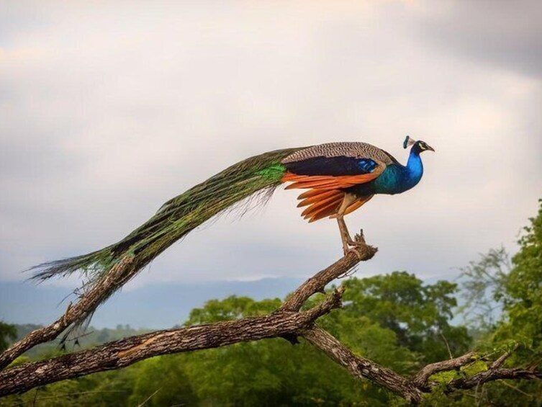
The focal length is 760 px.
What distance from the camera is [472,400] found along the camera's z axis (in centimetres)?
1064

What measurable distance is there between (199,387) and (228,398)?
189 cm

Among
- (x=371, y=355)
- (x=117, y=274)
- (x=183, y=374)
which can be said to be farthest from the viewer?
(x=183, y=374)

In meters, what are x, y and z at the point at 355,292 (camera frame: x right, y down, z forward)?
(4.04, 4.28, 36.38)

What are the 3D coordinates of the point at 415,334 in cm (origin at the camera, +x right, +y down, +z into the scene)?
(700, 634, 3673)

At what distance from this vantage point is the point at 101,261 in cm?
1020

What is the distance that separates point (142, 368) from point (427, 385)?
24998 millimetres

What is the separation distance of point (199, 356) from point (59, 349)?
19894 millimetres

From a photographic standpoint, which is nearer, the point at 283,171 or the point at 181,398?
the point at 283,171

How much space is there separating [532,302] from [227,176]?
19739mm

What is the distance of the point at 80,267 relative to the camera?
406 inches

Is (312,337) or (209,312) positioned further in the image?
(209,312)

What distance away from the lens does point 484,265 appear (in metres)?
50.9

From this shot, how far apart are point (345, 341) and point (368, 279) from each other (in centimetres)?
1334

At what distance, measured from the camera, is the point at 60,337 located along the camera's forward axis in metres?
10.4

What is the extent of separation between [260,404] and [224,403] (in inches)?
55.4

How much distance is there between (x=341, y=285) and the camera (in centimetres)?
957

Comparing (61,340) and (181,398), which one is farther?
(181,398)

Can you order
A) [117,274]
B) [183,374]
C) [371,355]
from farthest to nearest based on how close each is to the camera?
[183,374]
[371,355]
[117,274]

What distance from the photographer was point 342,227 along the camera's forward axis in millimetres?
10821

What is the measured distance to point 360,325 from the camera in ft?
100

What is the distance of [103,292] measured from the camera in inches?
394

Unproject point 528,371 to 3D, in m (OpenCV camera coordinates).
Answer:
(3.57, 2.32, 10.50)
